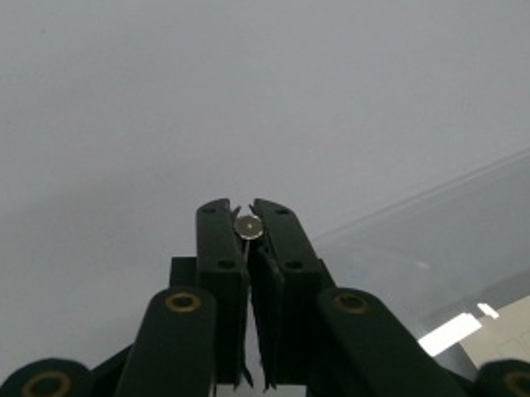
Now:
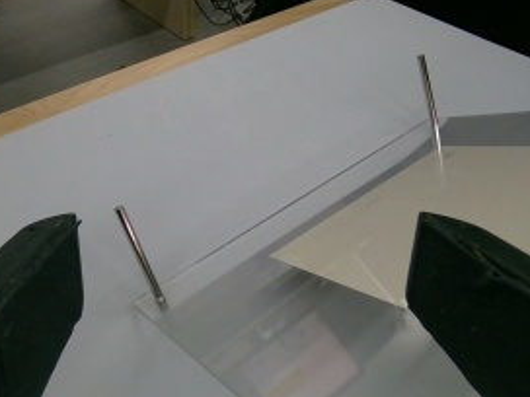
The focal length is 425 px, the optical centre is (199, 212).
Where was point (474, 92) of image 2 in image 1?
out of view
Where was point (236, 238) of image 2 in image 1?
[381, 208]
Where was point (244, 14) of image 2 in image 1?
out of view
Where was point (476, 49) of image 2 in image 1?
out of view
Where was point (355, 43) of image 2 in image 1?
out of view
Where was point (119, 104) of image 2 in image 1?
out of view
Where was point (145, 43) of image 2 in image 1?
out of view
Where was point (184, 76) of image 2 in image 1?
out of view
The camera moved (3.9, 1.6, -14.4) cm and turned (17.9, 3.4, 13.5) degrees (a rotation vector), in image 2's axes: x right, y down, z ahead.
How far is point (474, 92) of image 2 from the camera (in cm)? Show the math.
In image 1: out of view, so can't triangulate
Depth by eye ≈ 43.8 cm
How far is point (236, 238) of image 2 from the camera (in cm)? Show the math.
In image 1: (381, 208)
Lens distortion: small
Without the rotation = (381, 208) rotated by (-17.9, -3.4, -13.5) degrees = (367, 301)
Disparity in x = 367 − 236 = 131 px
Pixels from centre = 367 − 199 = 168 px
Depth = (focal length × move right − pixels from centre × move ahead) / disparity = (425 × 3.9 − 168 × (-14.4)) / 131 = (1657.5 − (-2419.2)) / 131 = 4076.7 / 131 = 31.1 cm
